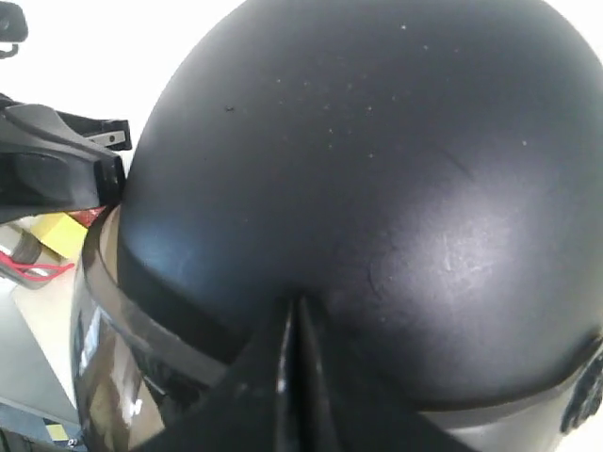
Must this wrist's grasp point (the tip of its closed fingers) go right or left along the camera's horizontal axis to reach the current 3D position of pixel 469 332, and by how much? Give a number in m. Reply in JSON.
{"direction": "right", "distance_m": 0.042}

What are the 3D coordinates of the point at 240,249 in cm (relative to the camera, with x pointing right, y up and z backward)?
(-1.5, -1.1, -11.9)

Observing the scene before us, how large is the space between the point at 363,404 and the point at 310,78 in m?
0.087

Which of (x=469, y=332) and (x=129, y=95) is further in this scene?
(x=129, y=95)

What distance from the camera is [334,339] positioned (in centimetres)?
9.3

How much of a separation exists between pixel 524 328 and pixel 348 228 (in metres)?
0.051

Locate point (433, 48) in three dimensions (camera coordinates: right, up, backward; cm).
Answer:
(3.6, 4.3, -12.7)

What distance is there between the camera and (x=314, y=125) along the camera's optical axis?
0.122 meters

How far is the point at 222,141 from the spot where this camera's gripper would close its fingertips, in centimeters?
5.5

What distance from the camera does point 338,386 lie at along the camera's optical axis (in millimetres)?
77

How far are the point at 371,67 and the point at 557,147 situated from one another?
53 millimetres

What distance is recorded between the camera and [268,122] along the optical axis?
4.96 inches

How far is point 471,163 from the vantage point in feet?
0.378

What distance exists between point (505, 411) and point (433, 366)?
24 mm

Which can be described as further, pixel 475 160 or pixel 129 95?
pixel 129 95

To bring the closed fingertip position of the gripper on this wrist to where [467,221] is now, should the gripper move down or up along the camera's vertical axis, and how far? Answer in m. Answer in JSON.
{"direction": "up", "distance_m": 0.028}

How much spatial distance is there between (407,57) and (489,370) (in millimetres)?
83

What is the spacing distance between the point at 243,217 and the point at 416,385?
0.060 m

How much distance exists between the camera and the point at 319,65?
129 millimetres

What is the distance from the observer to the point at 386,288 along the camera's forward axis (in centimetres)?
11.2

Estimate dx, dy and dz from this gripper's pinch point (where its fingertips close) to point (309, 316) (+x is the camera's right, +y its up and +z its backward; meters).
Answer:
(0.003, 0.008, 0.018)

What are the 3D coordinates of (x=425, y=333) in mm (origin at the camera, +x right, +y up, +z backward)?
(30, -31, -112)

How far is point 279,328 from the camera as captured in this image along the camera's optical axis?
0.319ft

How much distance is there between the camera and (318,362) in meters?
0.085
